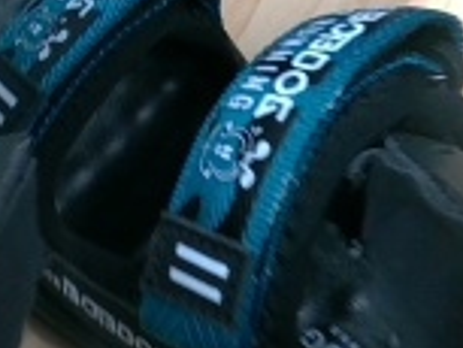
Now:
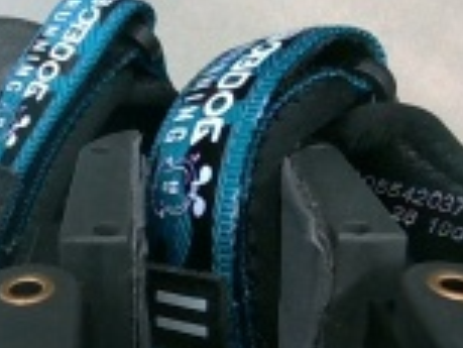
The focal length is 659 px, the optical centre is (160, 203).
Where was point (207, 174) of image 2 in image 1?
moved
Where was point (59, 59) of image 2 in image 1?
moved
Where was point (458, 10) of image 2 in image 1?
out of view
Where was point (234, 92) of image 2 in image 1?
moved
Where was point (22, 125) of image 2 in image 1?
moved
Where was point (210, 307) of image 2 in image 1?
moved
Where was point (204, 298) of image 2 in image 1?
moved
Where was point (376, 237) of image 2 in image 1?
on the gripper
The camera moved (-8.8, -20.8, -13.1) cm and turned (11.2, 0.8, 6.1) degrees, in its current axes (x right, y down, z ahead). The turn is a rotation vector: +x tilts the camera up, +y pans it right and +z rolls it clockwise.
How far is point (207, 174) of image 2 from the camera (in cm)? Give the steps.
Same point in image 1: it moved, so can't triangulate
Estimated depth ≈ 9.8 cm
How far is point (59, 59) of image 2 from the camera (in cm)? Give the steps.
Same point in image 1: it moved, so can't triangulate
Estimated depth ≈ 12.7 cm
